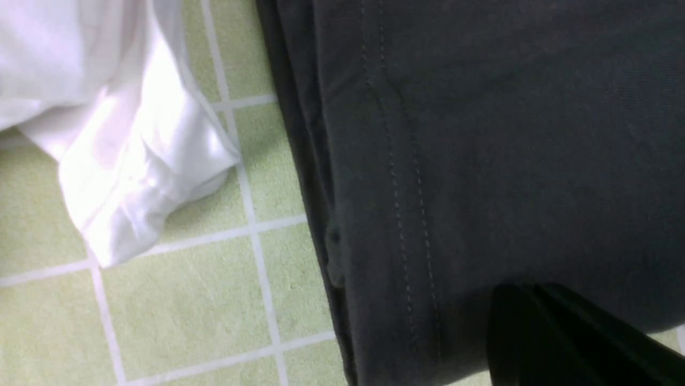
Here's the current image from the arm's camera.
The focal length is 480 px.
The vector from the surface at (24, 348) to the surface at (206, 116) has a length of 9.0 cm.
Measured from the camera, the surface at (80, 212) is 12.4 cm away.
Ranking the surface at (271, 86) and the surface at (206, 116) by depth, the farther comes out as the surface at (271, 86).
